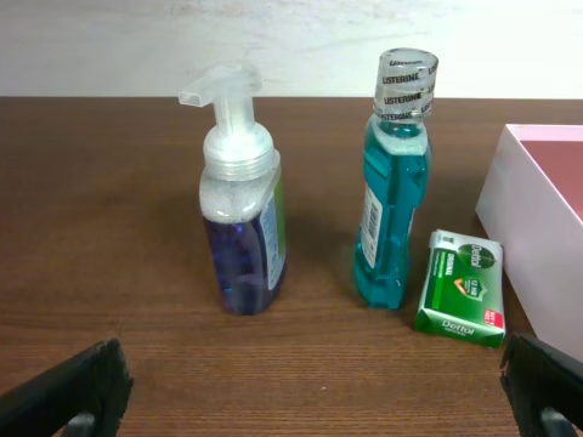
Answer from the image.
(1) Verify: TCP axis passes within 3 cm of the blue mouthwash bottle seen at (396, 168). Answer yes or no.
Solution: No.
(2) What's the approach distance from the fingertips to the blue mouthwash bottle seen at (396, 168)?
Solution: About 145 mm.
